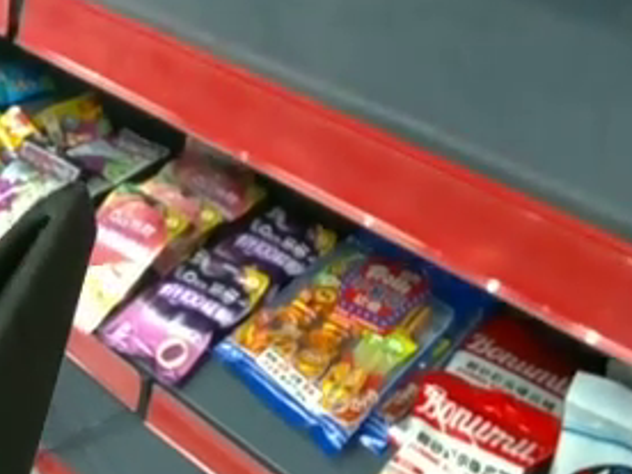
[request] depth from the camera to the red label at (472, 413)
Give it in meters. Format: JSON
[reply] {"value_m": 0.652}
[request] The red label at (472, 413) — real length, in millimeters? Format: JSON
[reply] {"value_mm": 120}
